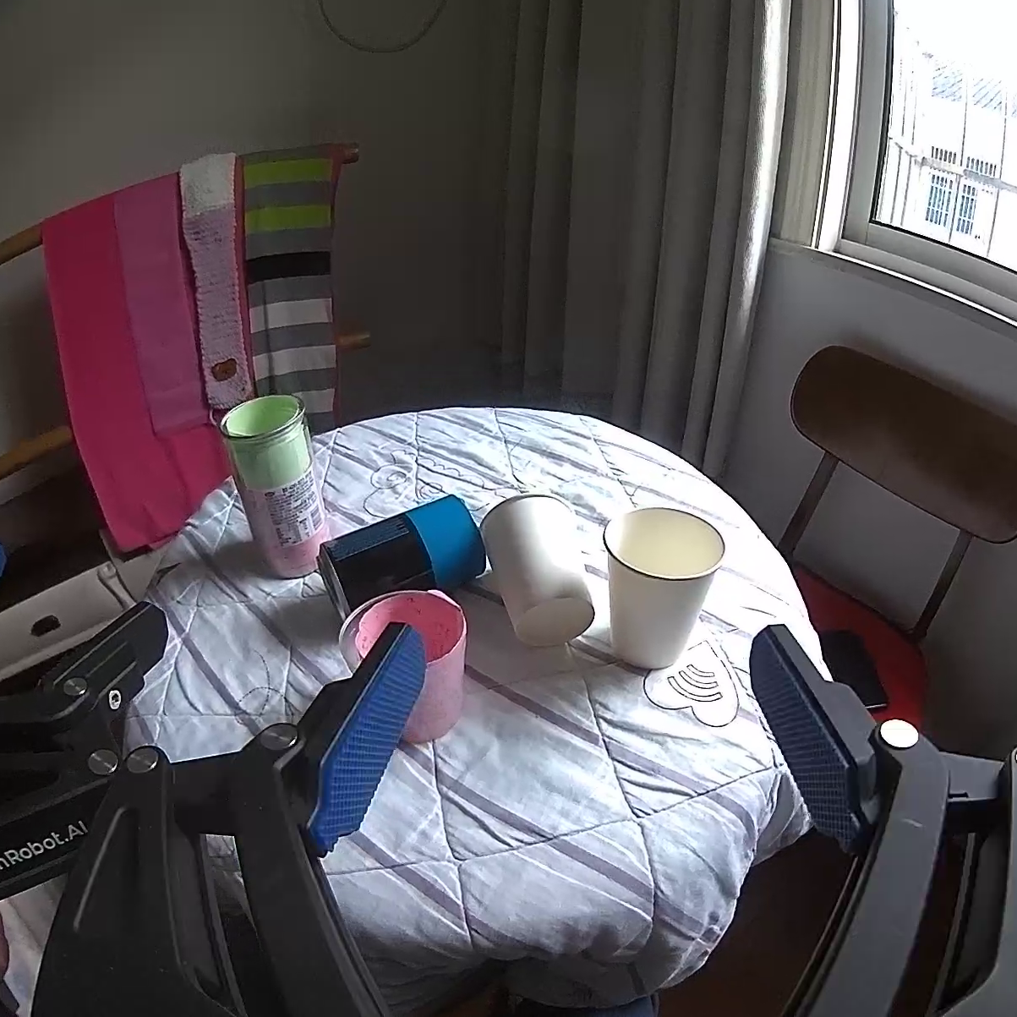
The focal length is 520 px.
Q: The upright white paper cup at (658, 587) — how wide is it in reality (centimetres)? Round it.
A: 6 cm.
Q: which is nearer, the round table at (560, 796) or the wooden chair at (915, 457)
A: The round table.
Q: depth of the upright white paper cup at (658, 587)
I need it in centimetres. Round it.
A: 27 cm.
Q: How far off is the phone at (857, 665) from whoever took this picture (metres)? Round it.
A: 0.65 m.
